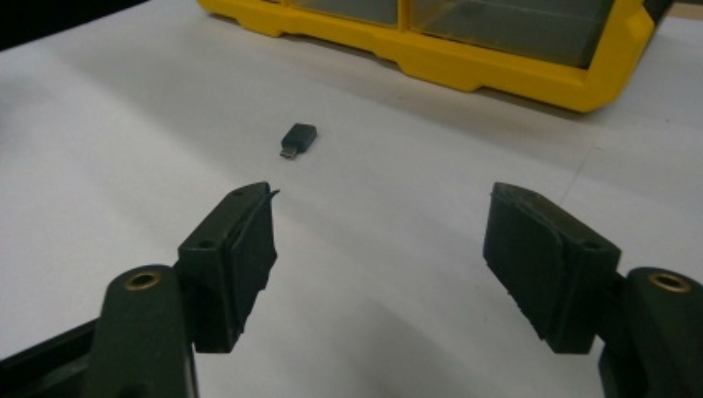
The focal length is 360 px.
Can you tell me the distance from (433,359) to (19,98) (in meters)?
0.365

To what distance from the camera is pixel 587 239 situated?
0.236 feet

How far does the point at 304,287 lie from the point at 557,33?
18.4 centimetres

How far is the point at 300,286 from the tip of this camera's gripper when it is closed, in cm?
5.5

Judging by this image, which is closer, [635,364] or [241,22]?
[635,364]

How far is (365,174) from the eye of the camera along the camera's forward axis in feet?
0.627

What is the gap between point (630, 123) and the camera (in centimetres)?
20.0

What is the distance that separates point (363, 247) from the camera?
159mm

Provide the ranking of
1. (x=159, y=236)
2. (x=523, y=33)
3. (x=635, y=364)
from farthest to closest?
1. (x=523, y=33)
2. (x=159, y=236)
3. (x=635, y=364)

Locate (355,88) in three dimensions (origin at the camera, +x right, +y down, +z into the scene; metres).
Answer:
(0.003, -0.078, 0.254)

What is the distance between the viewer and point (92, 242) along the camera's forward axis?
0.175 metres

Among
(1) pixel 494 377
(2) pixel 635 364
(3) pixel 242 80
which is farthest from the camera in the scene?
(3) pixel 242 80

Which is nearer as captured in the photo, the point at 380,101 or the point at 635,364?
the point at 635,364

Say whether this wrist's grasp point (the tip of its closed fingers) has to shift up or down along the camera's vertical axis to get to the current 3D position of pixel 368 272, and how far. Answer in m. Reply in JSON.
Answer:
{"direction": "down", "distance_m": 0.024}

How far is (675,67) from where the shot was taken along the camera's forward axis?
0.233 metres

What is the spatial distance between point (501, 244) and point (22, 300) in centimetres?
19.4

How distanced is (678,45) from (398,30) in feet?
0.644

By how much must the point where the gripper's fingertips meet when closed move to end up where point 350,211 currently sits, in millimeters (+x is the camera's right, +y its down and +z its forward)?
(-9, 0, 62)

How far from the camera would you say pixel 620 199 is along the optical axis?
164 mm

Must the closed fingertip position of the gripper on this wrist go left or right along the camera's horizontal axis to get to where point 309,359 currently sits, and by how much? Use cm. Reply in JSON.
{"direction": "left", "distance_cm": 2.4}

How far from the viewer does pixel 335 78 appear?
267 mm

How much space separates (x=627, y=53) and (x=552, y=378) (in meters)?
0.149

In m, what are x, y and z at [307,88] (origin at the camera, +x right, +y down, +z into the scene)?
(-0.031, -0.080, 0.260)

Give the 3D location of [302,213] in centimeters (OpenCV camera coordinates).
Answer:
(-2.4, 0.7, 17.6)

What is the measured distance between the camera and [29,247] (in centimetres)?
17.6

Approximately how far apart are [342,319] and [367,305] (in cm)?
1.1

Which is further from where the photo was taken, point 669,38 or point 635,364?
point 669,38
